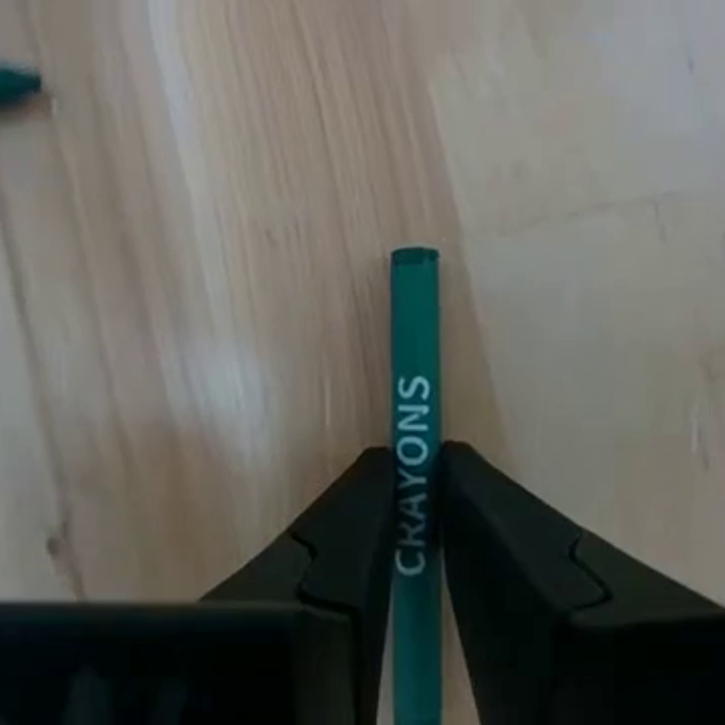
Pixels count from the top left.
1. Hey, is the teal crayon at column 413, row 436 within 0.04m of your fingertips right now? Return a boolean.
true
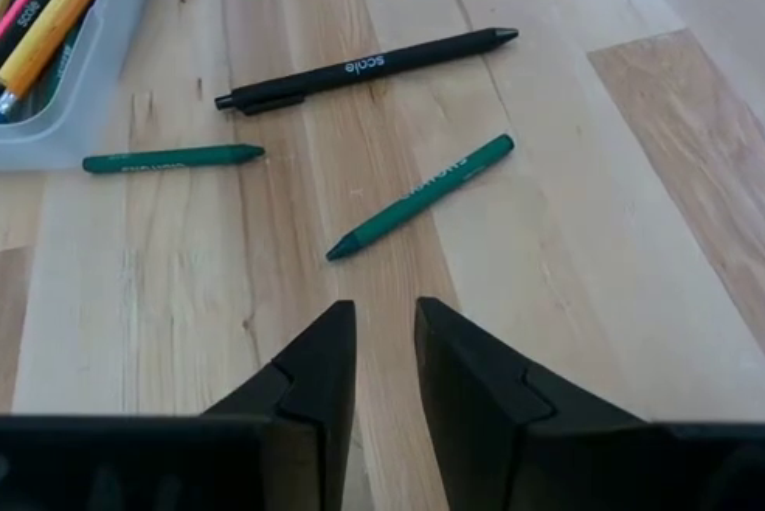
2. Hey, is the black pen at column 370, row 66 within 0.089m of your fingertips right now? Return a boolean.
false
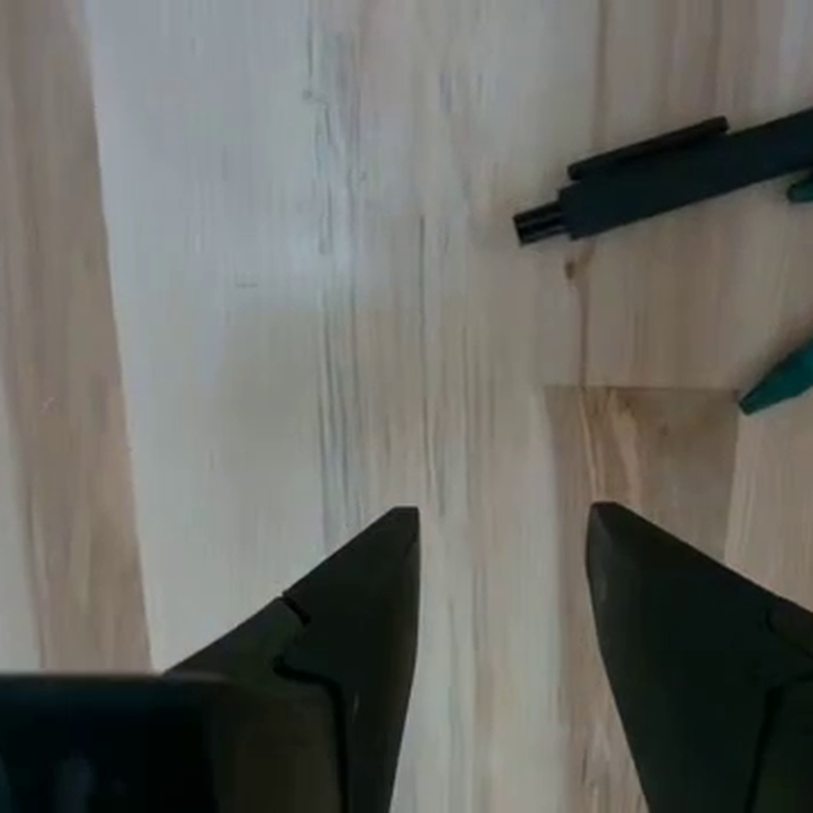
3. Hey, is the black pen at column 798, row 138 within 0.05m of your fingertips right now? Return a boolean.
false
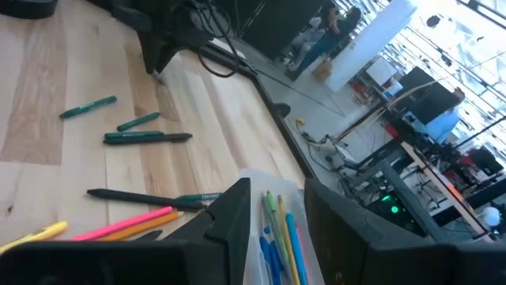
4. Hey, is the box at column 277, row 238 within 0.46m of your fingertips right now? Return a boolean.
true
